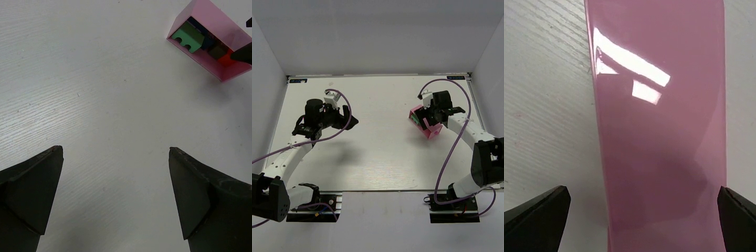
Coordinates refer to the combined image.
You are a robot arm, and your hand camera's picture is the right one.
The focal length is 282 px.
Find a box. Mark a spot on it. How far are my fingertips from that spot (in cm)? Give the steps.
Where the fingertips would meet: pixel (643, 193), depth ~ 14.9 cm
Box: pixel (658, 129), depth ~ 15.0 cm
Ahead = object depth - fingertip depth = 15.0 - 14.9 = 0.1 cm
Right of the fingertips ~ 0.8 cm
Down from the fingertips ~ -3.4 cm
Straight-line distance = sqrt(ahead**2 + right**2 + down**2) = sqrt(0.1**2 + 0.8**2 + (-3.4)**2) = 3.5 cm
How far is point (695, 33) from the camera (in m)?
0.143
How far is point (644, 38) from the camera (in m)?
0.138
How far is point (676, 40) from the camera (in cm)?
14.1
